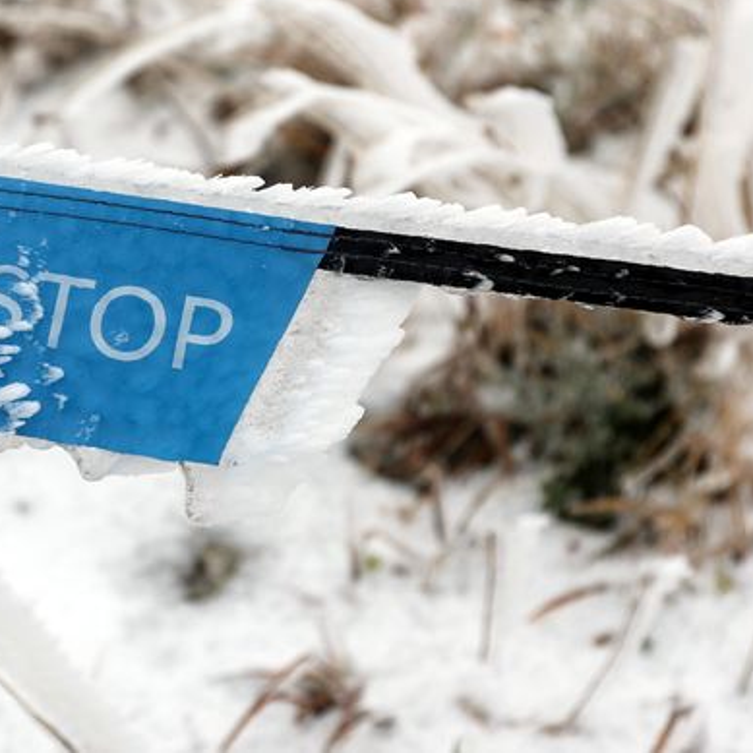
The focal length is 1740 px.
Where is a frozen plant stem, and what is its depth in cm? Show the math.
Pixel: (604, 664)
Edges: (560, 732), (649, 579)
Size in the image = √((649 - 560)² + (732 - 579)²) = 177 px
Physical size ≈ 11.0 cm
Depth = focal length × physical size / size in the image = 1740 × 11.0 / 177 = 108.1 cm
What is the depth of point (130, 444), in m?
0.740
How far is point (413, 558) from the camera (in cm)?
123.5
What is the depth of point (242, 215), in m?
0.683
